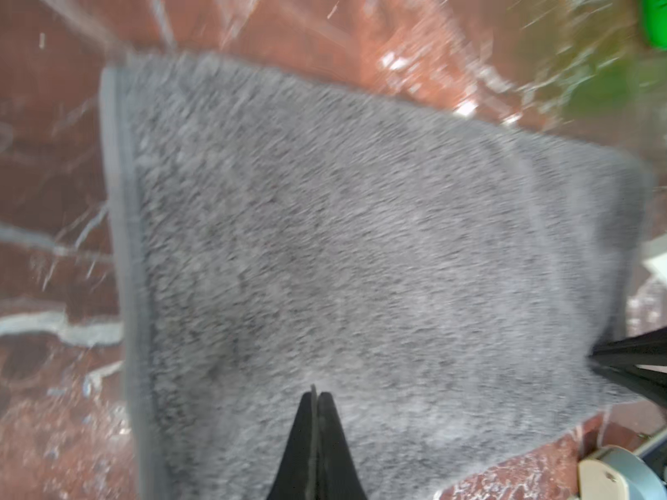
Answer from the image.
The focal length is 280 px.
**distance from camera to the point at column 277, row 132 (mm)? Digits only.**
145

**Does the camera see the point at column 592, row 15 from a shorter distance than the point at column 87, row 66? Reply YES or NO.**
NO

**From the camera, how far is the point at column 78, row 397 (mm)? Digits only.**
118

